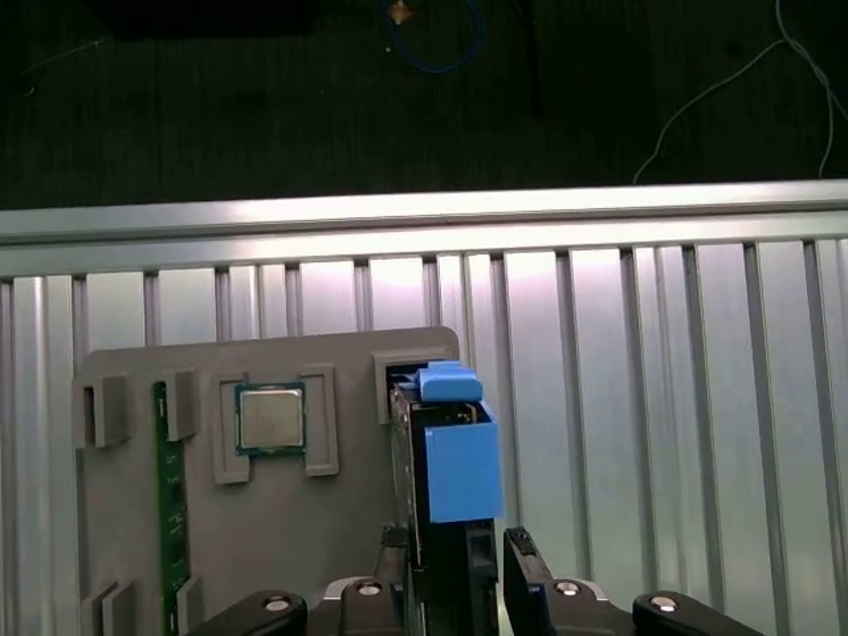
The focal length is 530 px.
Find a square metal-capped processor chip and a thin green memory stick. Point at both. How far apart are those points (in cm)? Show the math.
Square metal-capped processor chip: at (269, 410), depth ≈ 27.5 cm
Thin green memory stick: at (168, 451), depth ≈ 26.7 cm
Offset across the image ≈ 5.4 cm
Depth offset = 27.5 - 26.7 = 0.8 cm
Distance = sqrt(offset across the image^2 + depth offset^2) = sqrt(5.4^2 + 0.8^2) = 5.5 cm
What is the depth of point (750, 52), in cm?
122.8
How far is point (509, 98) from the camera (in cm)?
118.1
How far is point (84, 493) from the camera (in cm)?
28.1
